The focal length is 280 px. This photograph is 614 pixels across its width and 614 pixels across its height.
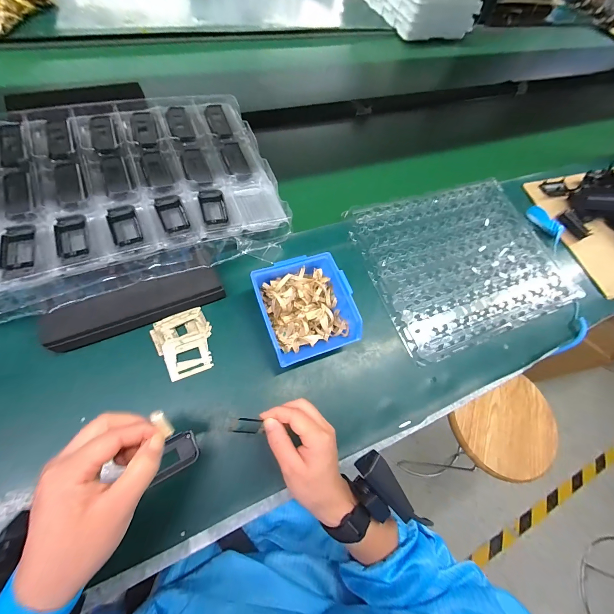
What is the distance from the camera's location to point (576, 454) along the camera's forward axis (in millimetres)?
1211

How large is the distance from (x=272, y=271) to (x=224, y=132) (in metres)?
0.291

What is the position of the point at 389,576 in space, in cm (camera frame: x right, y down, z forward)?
(8.0, 26.5, 27.4)

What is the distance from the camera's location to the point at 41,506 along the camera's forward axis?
185 millimetres

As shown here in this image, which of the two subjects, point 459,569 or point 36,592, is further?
point 459,569

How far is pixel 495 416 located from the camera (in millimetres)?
725

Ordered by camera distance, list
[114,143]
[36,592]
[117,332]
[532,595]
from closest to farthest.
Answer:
[36,592], [117,332], [114,143], [532,595]

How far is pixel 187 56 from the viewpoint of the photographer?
0.651 m

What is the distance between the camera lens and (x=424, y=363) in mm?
433

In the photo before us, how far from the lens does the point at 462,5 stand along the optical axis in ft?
2.769

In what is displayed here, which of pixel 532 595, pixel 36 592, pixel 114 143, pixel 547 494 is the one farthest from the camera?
pixel 547 494

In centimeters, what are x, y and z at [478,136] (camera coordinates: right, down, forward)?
(57.6, -57.5, 94.2)

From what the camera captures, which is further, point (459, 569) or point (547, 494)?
point (547, 494)

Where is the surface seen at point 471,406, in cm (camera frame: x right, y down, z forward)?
(42.9, 25.9, 72.8)

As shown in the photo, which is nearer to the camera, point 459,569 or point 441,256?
point 459,569

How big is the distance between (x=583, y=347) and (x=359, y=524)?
4.111ft

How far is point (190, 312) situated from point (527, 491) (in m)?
1.465

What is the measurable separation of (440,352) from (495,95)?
34.76 inches

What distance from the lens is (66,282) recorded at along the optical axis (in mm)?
350

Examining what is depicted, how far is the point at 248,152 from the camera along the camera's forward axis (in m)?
0.482

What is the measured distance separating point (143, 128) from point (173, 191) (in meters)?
0.146

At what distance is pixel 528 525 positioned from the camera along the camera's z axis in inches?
42.49

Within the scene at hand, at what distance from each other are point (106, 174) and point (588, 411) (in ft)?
6.181
